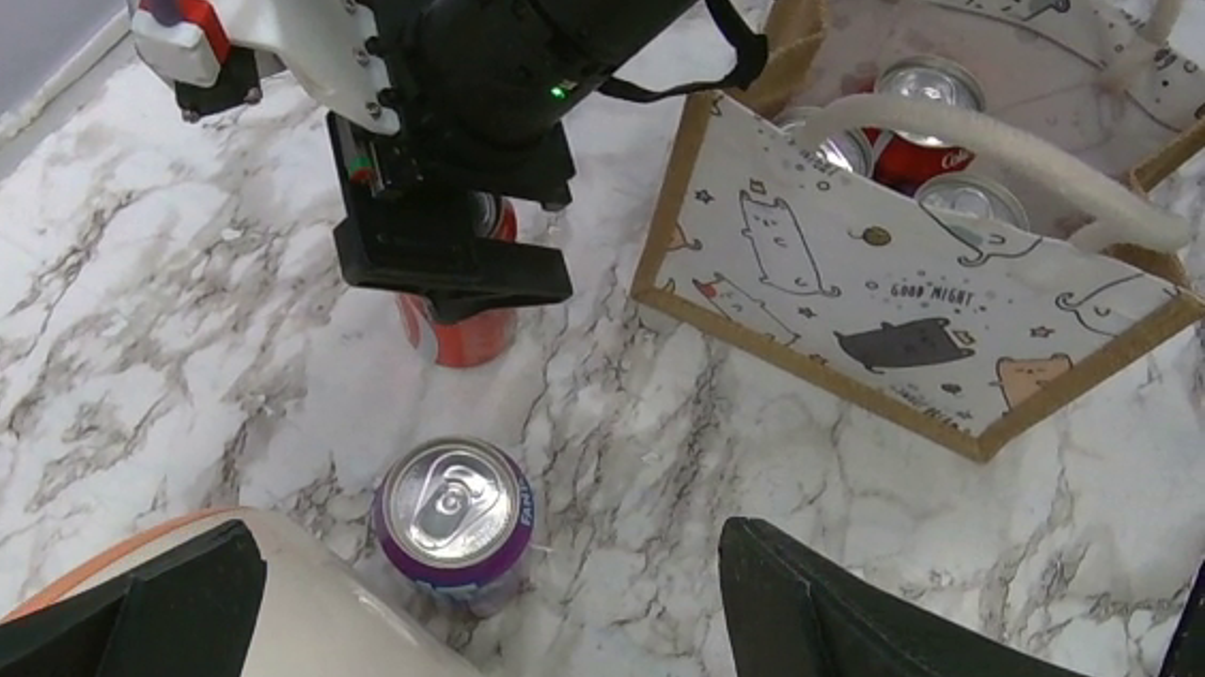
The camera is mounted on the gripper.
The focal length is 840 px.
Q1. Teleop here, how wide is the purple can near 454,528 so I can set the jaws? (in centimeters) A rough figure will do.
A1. That'd be about 6 centimeters.

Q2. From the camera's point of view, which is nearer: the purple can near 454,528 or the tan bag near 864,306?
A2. Pretty sure it's the purple can.

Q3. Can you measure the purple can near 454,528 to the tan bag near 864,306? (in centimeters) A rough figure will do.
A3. Approximately 22 centimeters.

